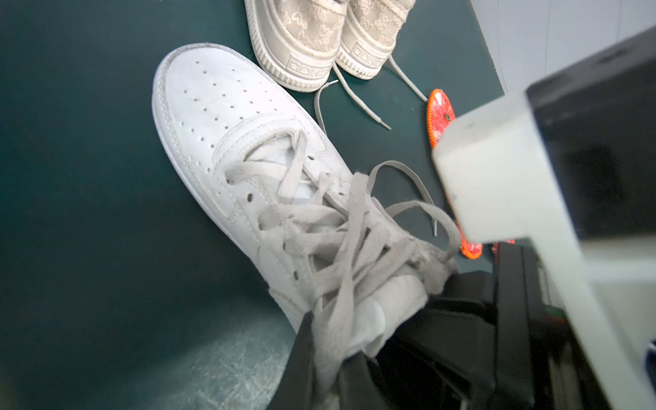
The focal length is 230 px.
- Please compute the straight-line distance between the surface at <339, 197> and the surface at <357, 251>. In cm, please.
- Roughly 3.0 cm.
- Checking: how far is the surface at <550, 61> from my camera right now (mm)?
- Roughly 486 mm.
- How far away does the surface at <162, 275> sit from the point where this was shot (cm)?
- Roughly 14.3 cm.
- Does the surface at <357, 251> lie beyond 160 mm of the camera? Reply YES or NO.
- NO.
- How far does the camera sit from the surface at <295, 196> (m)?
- Roughly 0.113 m.
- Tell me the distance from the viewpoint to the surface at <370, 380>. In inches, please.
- Roughly 2.6 in.
